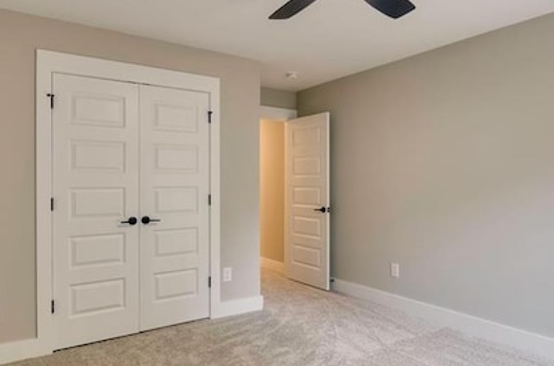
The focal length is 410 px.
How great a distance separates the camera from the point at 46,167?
10.0 ft

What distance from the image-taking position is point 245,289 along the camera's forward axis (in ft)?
13.0

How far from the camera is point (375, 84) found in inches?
168

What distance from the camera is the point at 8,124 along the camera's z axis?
116 inches

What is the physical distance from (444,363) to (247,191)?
220cm

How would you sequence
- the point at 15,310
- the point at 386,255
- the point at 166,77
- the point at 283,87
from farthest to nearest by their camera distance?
the point at 283,87 → the point at 386,255 → the point at 166,77 → the point at 15,310

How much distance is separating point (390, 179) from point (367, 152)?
0.44 meters

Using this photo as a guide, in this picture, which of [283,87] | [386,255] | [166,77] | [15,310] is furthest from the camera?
[283,87]

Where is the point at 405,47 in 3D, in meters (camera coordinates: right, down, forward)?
(1.17, -1.23, 3.63)

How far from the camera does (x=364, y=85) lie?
441 cm

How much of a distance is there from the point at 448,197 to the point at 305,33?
6.21 ft

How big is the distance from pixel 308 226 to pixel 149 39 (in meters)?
2.73

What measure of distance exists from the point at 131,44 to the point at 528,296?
3682 mm

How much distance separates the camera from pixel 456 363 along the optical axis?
9.11ft

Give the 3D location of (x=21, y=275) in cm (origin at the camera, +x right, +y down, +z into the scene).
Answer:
(-180, 65, 299)

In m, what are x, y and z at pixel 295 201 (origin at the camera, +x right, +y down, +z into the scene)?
(0.24, 0.23, 5.17)

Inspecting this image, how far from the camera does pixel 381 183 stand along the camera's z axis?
423cm

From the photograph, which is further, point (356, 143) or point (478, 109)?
point (356, 143)

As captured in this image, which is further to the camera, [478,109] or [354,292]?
[354,292]

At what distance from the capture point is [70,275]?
10.4 feet

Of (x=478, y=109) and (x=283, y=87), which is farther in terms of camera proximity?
(x=283, y=87)

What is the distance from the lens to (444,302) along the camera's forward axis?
3.60 m

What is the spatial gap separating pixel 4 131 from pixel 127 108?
84 centimetres
